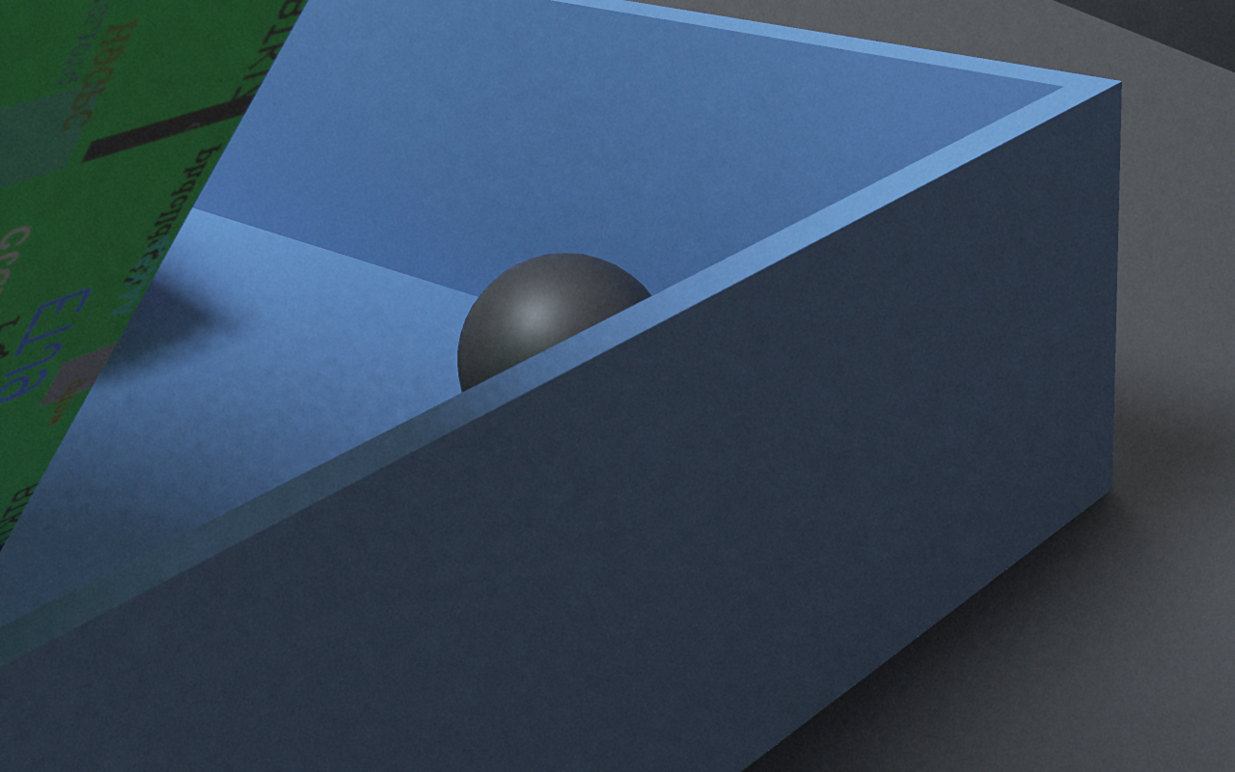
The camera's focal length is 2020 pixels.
> Of the spot at (573, 233) and the spot at (791, 406), which one is farther from the camera?
the spot at (573, 233)
> How far is the spot at (1047, 737) from where the picture was taken?
about 29 cm
> Now find how far the spot at (791, 406) is from the spot at (1015, 168).
about 6 cm
> Can you tell how far the spot at (1123, 305) is from the camera?
about 43 cm
> How much extra distance from the camera does the spot at (1015, 168) have compared with the spot at (154, 97)?
about 14 cm
> What is the depth value of the spot at (878, 141)?
about 36 cm
